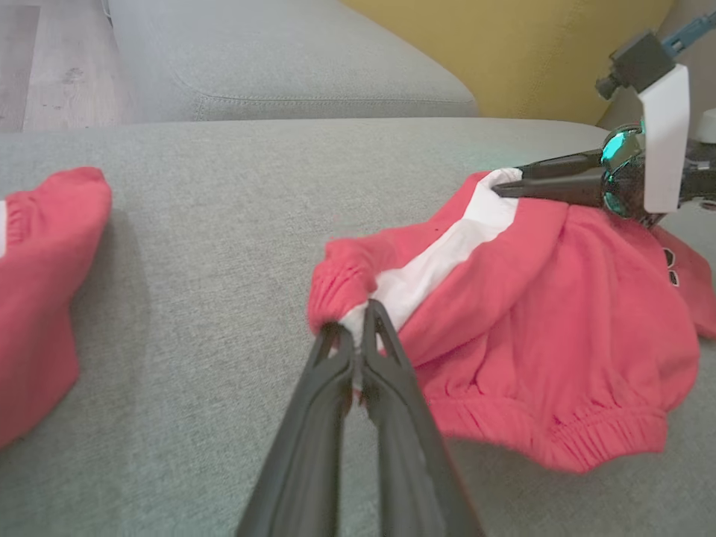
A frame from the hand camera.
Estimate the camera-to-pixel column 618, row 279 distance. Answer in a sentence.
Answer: The camera sees pixel column 618, row 279 at a depth of 8.3 inches.
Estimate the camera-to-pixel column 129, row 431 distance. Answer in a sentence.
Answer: The camera sees pixel column 129, row 431 at a depth of 5.2 inches.
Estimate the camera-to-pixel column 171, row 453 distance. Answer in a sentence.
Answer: The camera sees pixel column 171, row 453 at a depth of 5.1 inches.
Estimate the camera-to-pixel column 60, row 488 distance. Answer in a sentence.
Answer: The camera sees pixel column 60, row 488 at a depth of 4.5 inches.
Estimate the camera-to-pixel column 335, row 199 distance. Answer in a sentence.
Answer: The camera sees pixel column 335, row 199 at a depth of 10.1 inches.
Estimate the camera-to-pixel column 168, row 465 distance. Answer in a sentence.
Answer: The camera sees pixel column 168, row 465 at a depth of 5.0 inches.
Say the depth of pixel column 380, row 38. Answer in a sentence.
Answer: The distance between the lens and pixel column 380, row 38 is 29.0 inches.
